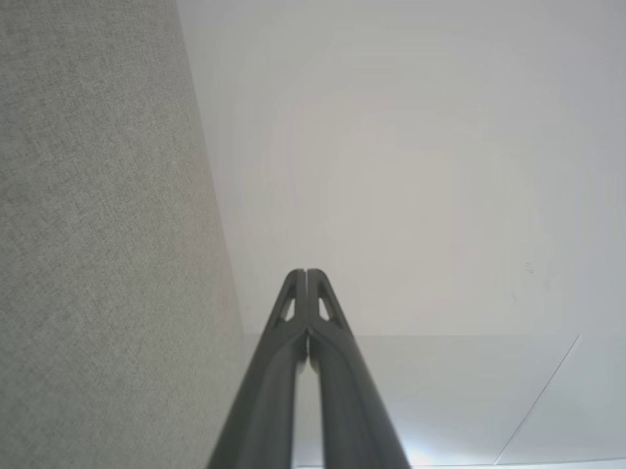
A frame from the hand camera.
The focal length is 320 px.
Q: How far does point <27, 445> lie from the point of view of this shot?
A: The depth is 0.145 metres.
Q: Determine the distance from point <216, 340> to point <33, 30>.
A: Approximately 0.320 metres.
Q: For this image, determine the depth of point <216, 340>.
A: 0.374 metres from the camera.
